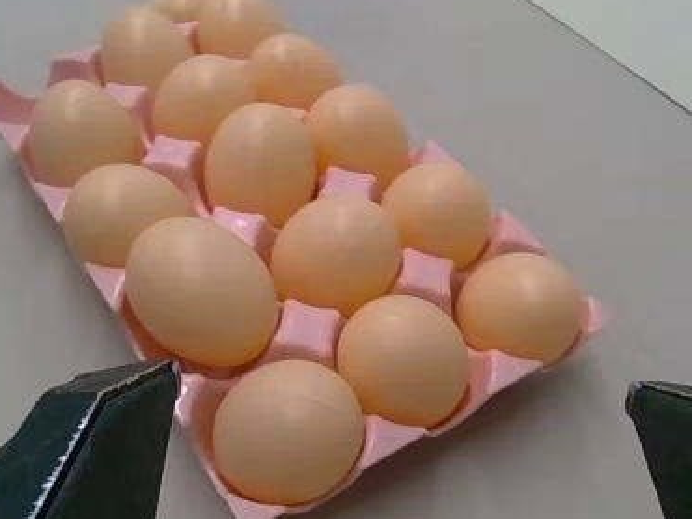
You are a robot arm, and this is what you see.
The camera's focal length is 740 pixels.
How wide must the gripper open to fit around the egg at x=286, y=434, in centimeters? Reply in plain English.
4.2 cm, roughly.

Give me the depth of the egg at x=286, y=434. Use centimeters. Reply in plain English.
Depth: 19.0 cm.

